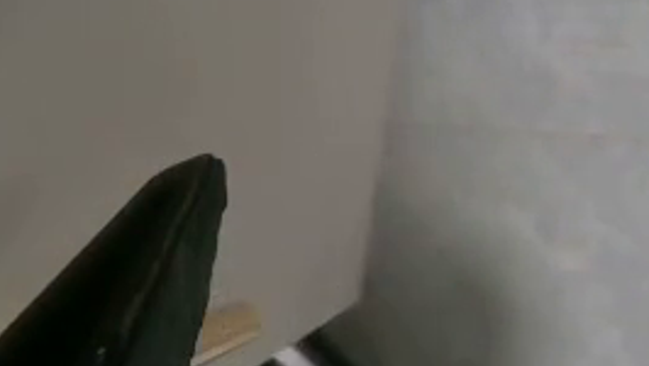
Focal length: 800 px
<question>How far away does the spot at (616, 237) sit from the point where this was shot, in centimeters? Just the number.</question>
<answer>74.8</answer>
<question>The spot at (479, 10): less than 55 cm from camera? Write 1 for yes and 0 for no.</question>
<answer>0</answer>
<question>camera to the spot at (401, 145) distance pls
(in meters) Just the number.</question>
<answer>0.788</answer>
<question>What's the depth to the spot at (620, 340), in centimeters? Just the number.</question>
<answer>74.6</answer>
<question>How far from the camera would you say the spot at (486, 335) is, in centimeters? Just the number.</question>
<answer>77.1</answer>
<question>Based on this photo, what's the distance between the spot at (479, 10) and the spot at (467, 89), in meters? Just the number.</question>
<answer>0.077</answer>
